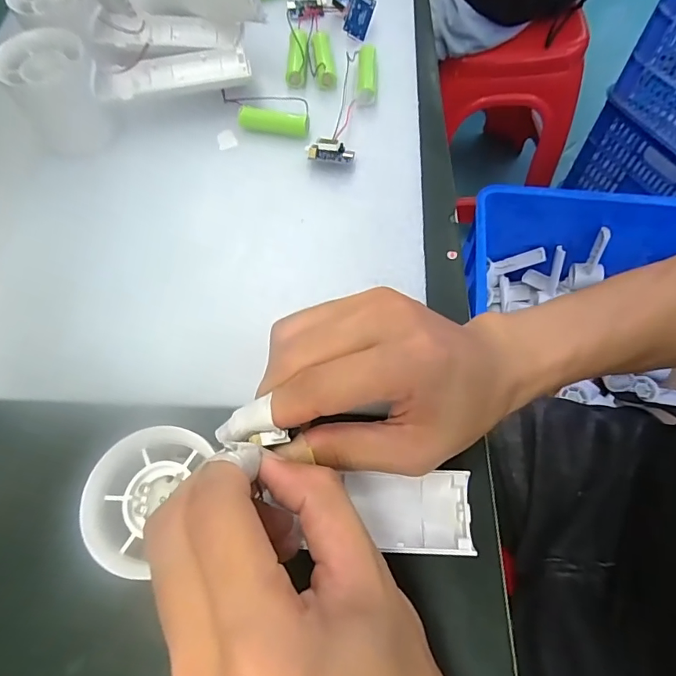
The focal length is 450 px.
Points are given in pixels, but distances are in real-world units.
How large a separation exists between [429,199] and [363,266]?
0.069m

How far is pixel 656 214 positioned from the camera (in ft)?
2.766

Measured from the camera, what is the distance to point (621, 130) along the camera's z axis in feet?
3.378

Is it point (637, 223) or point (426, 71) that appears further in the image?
point (637, 223)

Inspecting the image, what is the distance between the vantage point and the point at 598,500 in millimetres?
383

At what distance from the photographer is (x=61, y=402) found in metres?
0.257

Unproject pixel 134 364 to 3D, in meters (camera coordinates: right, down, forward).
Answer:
(-0.118, 0.015, 0.262)

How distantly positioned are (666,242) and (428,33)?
0.773 metres

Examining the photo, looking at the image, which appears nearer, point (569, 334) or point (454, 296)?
point (569, 334)

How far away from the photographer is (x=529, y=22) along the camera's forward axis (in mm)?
783

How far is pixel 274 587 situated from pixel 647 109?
119.8 centimetres

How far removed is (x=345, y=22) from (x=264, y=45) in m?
0.066

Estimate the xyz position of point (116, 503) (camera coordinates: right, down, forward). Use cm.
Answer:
(-9.1, 6.8, 18.6)

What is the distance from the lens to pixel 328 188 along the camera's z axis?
0.304 m

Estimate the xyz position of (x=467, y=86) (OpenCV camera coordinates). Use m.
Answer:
(0.244, -0.474, 0.854)

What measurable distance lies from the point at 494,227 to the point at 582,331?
75.2 cm

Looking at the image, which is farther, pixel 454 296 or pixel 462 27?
pixel 462 27

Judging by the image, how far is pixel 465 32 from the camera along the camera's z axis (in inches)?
29.63

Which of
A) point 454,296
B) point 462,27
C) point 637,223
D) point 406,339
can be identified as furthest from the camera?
point 637,223

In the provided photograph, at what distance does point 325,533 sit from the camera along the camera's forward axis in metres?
0.149

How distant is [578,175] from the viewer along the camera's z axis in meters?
1.165

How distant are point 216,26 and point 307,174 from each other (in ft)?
0.488

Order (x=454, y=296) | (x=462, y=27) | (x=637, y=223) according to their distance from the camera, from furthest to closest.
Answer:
1. (x=637, y=223)
2. (x=462, y=27)
3. (x=454, y=296)
